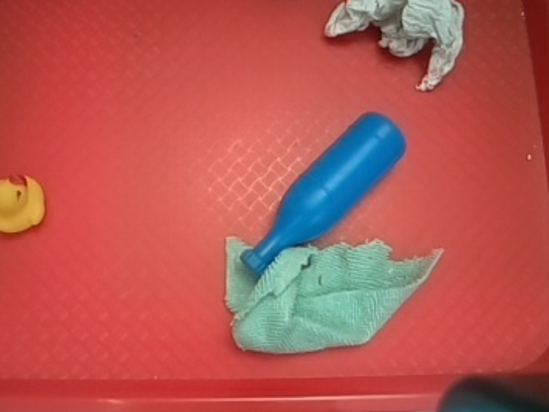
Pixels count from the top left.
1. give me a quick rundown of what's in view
A red tray with a textured floor holds a blue bottle-shaped plastic object, its narrow end resting on a crumpled mint green cloth. A yellow rubber duck is partly cut off at the left edge, and a crumpled white piece of cloth or paper is at the top right. A dark, blurry shape, likely part of the gripper, shows at the bottom right.
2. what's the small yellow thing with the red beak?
A rubber duck.
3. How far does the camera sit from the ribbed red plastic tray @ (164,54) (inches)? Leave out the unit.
12.5
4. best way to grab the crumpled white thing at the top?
Pinch a raised fold gently.
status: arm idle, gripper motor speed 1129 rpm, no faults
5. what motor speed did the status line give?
1129 rpm
